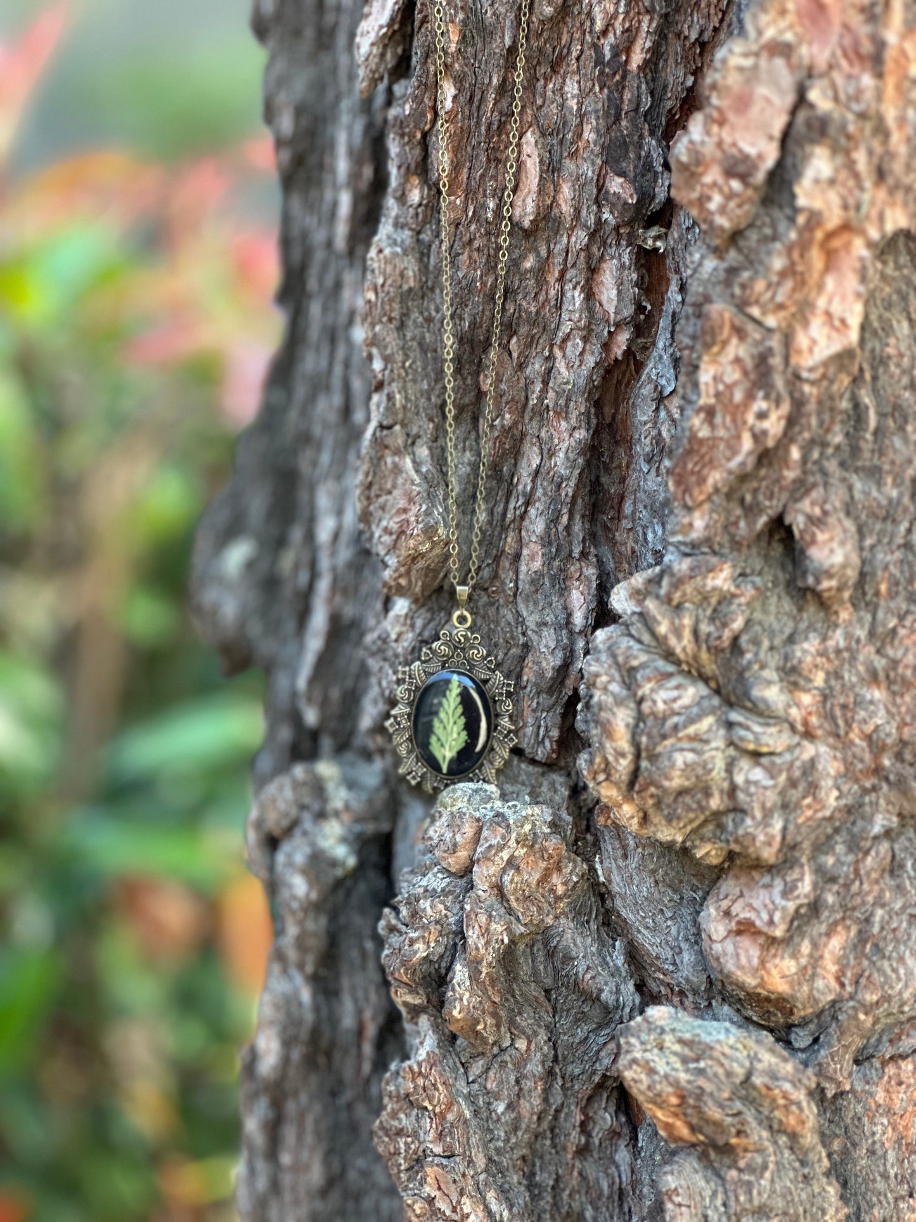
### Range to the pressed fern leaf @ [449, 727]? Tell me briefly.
The depth of the pressed fern leaf @ [449, 727] is 440 mm.

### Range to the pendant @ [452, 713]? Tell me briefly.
The depth of the pendant @ [452, 713] is 439 mm.

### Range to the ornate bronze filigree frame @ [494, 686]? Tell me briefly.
The depth of the ornate bronze filigree frame @ [494, 686] is 441 mm.

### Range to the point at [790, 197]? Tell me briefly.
The depth of the point at [790, 197] is 367 mm.

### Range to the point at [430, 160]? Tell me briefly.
The depth of the point at [430, 160] is 437 mm.

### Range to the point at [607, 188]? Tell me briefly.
The depth of the point at [607, 188] is 417 mm.

